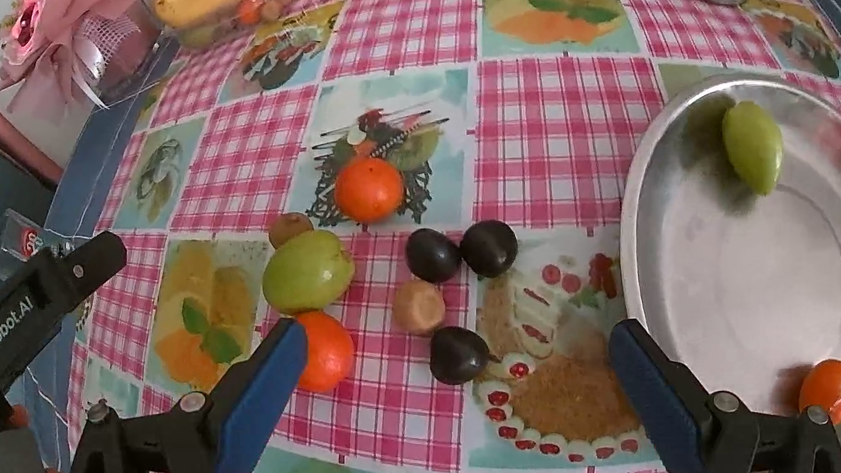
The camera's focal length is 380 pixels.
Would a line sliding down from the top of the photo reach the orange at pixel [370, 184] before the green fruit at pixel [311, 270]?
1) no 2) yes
2)
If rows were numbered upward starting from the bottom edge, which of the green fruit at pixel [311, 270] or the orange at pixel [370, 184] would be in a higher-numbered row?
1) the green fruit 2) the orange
2)
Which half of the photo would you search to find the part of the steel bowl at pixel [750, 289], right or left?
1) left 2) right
2)
